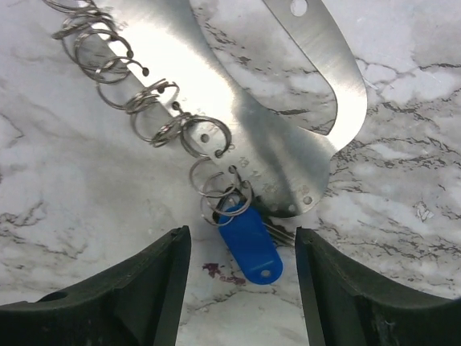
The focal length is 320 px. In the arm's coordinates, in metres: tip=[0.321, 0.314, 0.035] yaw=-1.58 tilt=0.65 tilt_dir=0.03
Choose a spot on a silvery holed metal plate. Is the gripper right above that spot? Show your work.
Silvery holed metal plate: pixel (282, 157)
Spot straight below the gripper: (242, 229)
Gap right in the picture ≈ 0.020 m
Gap up in the picture ≈ 0.036 m
Picture right, in the arm's axes = (cos(yaw), sin(yaw)) = (cos(-1.58), sin(-1.58)) = (-0.009, -1.000)
Picture up, in the arm's axes = (-sin(yaw), cos(yaw)) = (1.000, -0.009)
Move = gap right × picture right + gap up × picture up = 0.020 × (-0.009, -1.000) + 0.036 × (1.000, -0.009) = (0.036, -0.020) m
Target = tip + move = (0.321, 0.314) + (0.036, -0.020) = (0.357, 0.294) m
Distance to move = √(0.036² + (-0.020)²) = 0.041 m
Lined up (within 0.02 m)? 0.041 ≥ 0.02, so no
